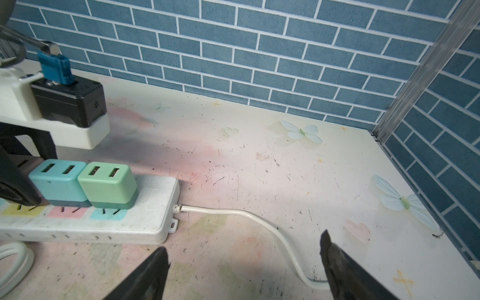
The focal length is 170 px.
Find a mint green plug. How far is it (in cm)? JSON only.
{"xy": [107, 180], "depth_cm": 16.6}
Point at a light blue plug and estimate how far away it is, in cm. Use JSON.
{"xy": [54, 176], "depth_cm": 16.2}
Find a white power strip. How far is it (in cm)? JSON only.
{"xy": [142, 224], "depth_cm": 18.6}
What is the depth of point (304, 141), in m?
0.418
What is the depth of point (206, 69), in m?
0.514
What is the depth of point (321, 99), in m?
0.520
